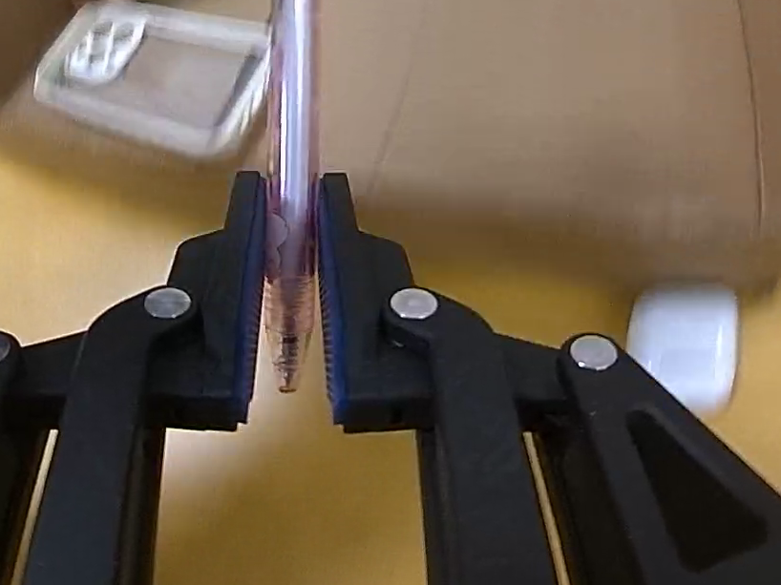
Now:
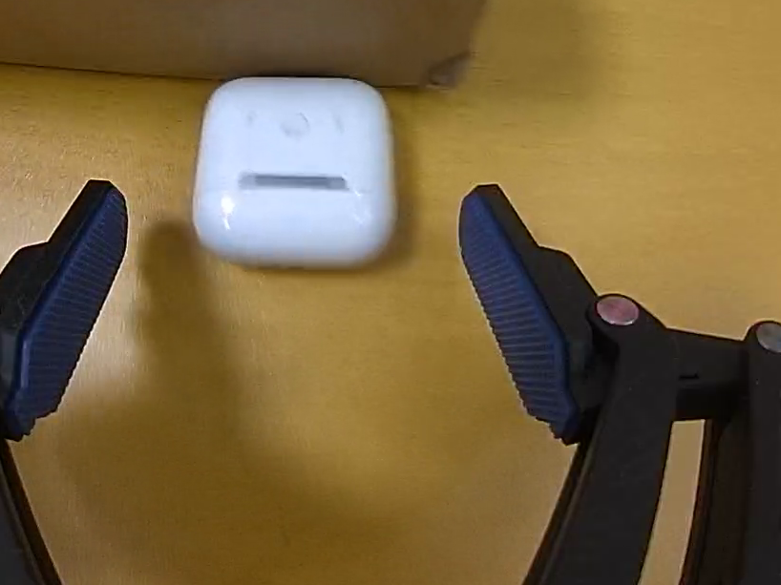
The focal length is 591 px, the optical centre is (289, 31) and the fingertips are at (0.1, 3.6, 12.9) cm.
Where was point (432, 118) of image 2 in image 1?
[763, 309]
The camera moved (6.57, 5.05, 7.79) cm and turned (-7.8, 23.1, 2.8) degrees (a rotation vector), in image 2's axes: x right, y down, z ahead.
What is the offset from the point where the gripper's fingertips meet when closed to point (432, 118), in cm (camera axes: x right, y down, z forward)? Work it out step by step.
Same point in image 1: (763, 309)
Lens distortion: too large to triangulate
Depth by eye ≈ 14.6 cm
Right of the camera = (x - centre x) * depth / focal length = (432 - 289) * 14.6 / 591 = 3.5 cm
Down from the camera = (y - centre y) * depth / focal length = (118 - 31) * 14.6 / 591 = 2.1 cm
Offset = (right, down, depth) - fingertips = (3.5, 2.1, 14.6) - (0.1, 3.6, 12.9) = (3.4, -1.5, 1.7) cm
Would closing now pinch that exact spot? no
